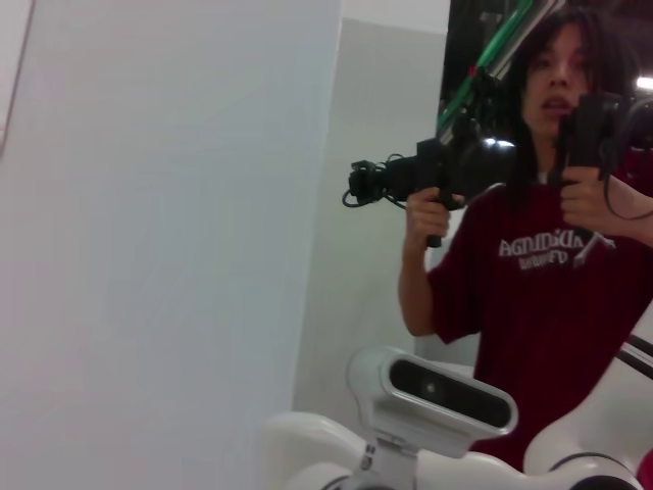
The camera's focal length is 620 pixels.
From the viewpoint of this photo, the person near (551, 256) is 1081mm away.
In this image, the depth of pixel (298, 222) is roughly 821mm.
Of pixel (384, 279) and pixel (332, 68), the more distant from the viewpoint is pixel (384, 279).
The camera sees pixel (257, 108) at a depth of 835mm.
